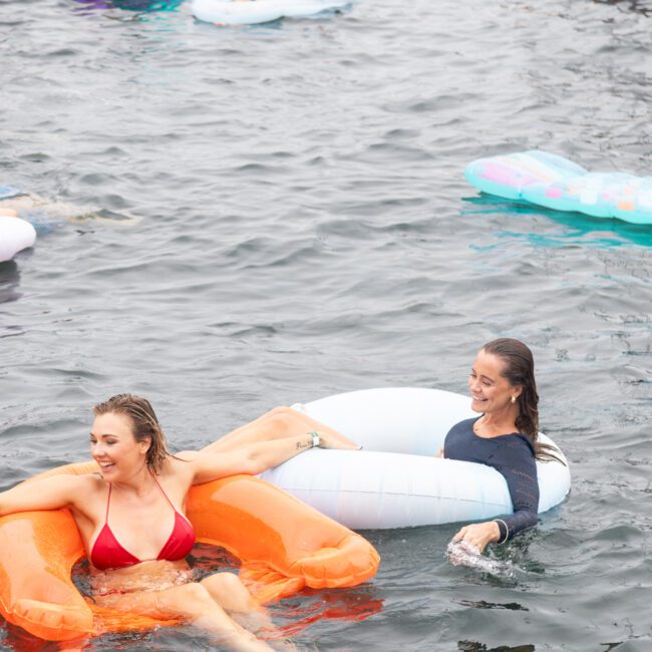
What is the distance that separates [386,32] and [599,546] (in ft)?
78.5

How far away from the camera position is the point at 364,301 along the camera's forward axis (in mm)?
18391

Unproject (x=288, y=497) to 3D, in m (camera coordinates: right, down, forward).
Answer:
(-0.17, 0.78, 11.30)

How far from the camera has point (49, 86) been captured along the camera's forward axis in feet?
98.2

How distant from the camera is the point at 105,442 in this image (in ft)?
33.8

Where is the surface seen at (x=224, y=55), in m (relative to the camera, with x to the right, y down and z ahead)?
(-1.35, -3.59, 32.94)

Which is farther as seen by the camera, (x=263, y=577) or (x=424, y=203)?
(x=424, y=203)

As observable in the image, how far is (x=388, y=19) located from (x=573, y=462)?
927 inches

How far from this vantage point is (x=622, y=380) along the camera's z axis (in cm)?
1555

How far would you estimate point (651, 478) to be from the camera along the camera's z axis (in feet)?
42.7

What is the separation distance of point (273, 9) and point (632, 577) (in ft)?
81.7

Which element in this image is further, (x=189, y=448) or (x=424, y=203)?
(x=424, y=203)

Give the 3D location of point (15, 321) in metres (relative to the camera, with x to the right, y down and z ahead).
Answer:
(-2.19, -0.03, 17.52)

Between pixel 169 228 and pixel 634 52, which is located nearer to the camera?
pixel 169 228

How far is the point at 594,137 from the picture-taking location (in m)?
26.0

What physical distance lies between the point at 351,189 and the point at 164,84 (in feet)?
24.4

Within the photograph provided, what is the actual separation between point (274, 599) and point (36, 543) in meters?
1.03

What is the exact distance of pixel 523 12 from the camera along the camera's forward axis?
3647 centimetres

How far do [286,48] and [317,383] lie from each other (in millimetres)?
18069

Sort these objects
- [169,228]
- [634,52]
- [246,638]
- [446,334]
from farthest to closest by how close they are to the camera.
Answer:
1. [634,52]
2. [169,228]
3. [446,334]
4. [246,638]

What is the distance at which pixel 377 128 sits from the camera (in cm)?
2709

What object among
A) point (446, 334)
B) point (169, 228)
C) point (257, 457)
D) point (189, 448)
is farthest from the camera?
point (169, 228)

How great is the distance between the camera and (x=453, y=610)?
10484mm
